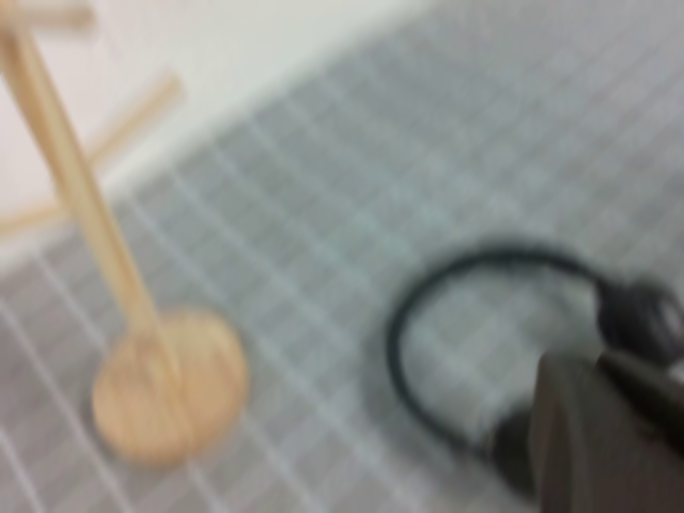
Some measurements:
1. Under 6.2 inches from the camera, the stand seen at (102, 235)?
No.
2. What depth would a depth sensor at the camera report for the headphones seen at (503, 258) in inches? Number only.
21.3
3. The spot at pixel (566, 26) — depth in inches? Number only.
29.2
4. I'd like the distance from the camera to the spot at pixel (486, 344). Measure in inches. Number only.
19.5
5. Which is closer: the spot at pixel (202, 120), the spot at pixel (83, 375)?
spot at pixel (83, 375)
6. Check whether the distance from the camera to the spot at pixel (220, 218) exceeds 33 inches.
No.
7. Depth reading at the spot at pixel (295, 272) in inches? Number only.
23.0
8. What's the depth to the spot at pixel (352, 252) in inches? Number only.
23.1
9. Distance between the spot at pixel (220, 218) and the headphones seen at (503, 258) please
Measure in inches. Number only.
11.0
